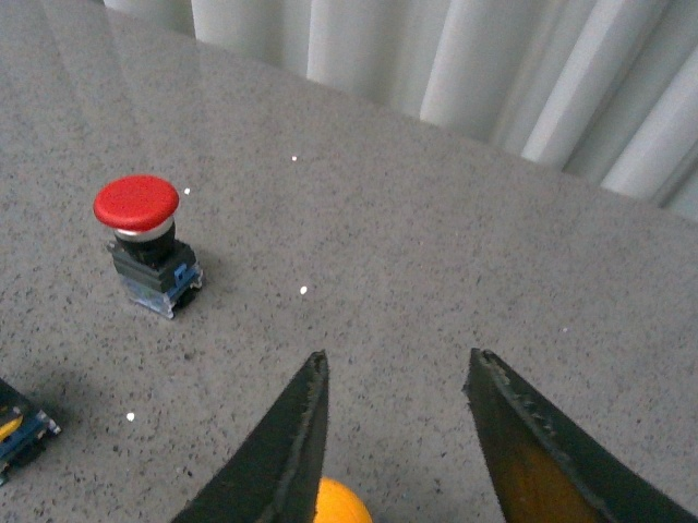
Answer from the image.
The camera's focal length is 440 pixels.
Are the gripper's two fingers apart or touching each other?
Apart
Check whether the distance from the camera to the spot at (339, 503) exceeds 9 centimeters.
yes
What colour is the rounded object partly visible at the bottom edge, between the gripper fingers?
Orange
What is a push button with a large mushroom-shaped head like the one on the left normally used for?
It is pressed by hand to switch or stop a machine, often in an emergency.
